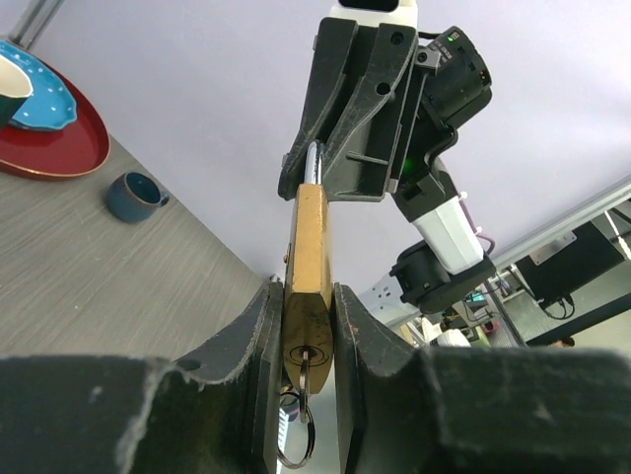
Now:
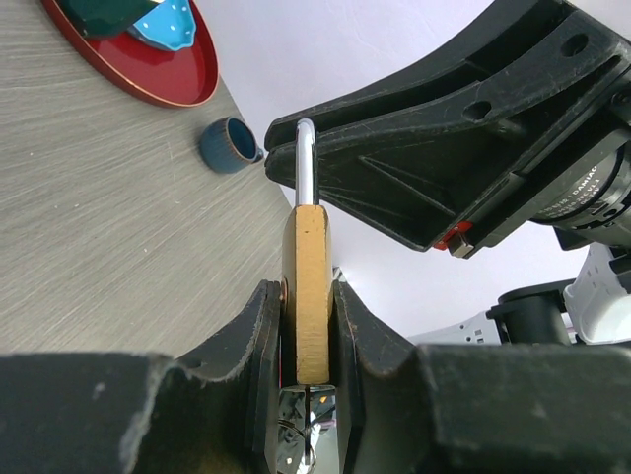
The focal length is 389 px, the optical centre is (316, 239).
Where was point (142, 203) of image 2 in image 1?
[63, 268]
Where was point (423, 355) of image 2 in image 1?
on the gripper
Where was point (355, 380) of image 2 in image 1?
on the gripper
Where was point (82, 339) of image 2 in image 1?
hidden
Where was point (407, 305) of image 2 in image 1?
hidden
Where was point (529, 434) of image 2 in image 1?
on the gripper
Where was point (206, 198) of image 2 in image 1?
[125, 248]
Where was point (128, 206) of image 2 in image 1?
[50, 274]
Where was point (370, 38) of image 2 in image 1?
[233, 71]
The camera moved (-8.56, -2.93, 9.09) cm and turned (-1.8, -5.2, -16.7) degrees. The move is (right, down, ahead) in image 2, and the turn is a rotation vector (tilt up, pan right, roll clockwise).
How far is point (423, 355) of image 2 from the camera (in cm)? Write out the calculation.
In image 1: it moves with the camera, so can't triangulate
Estimated depth ≈ 3.8 cm
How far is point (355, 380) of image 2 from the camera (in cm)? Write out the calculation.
In image 1: it moves with the camera, so can't triangulate
Estimated depth ≈ 8.3 cm
